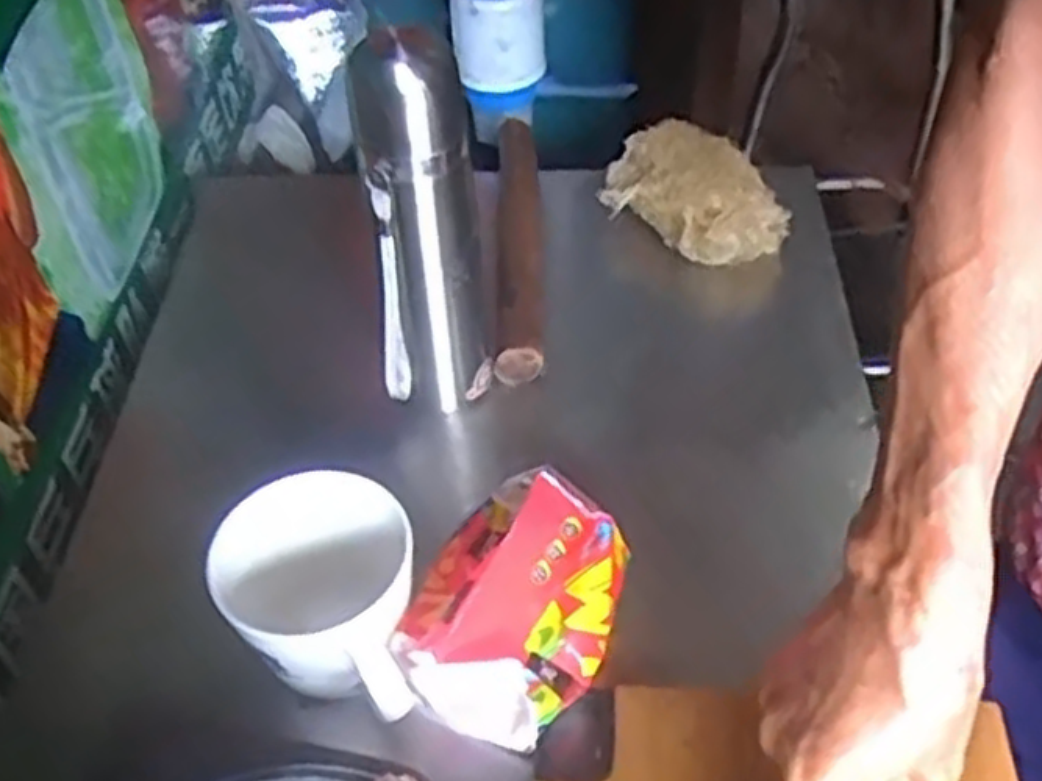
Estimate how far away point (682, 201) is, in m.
0.771
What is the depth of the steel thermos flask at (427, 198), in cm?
63.2
